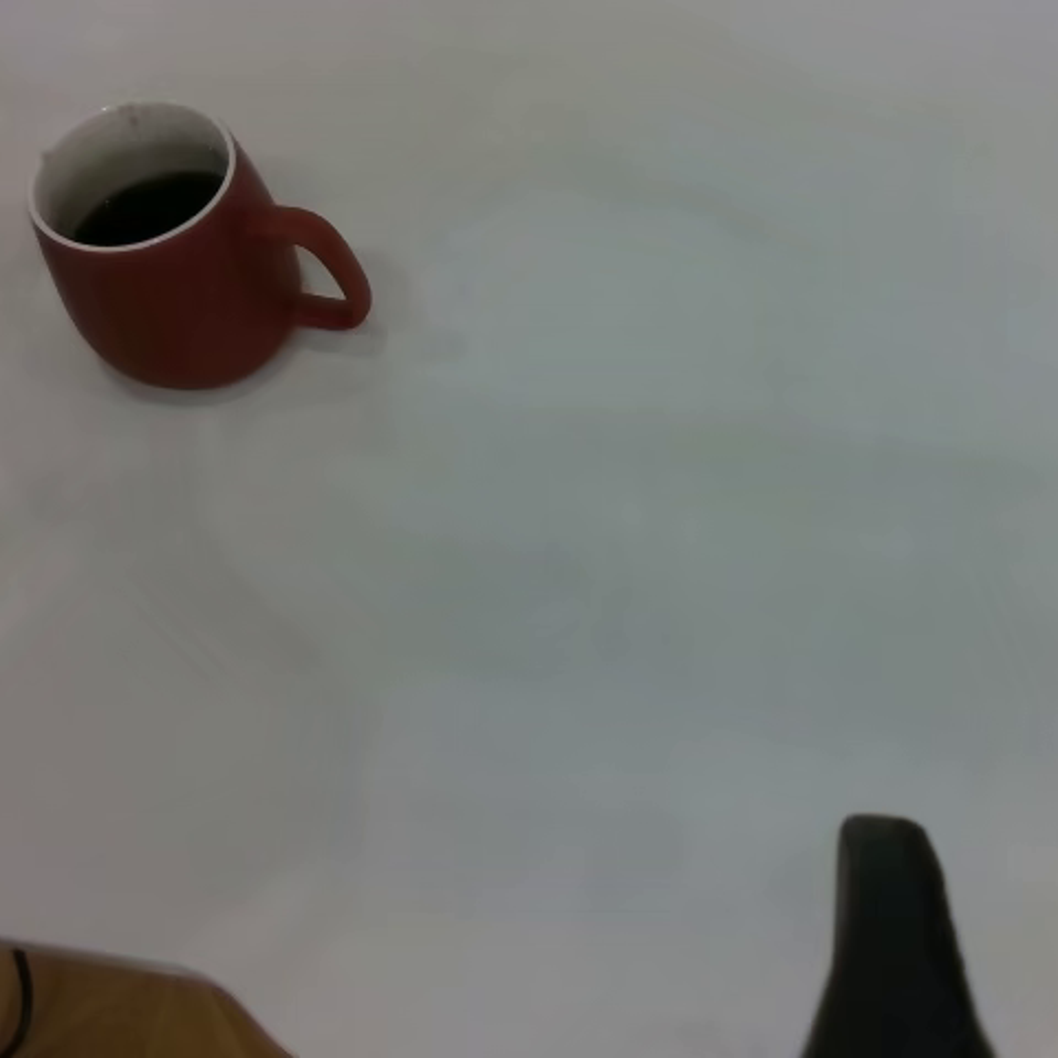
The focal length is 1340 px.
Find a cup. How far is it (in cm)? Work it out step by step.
Location: (170, 270)
Opposite edges: (60, 297), (272, 199)
Apparent span = sqrt((272 - 60)**2 + (297 - 199)**2) = 234 px
Physical span ~ 9.7 cm
Depth = focal length * physical span / apparent span = 1340 * 9.7 / 234 = 55.5 cm
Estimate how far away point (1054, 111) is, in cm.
67.1
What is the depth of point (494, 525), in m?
0.556
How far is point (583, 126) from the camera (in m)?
0.667
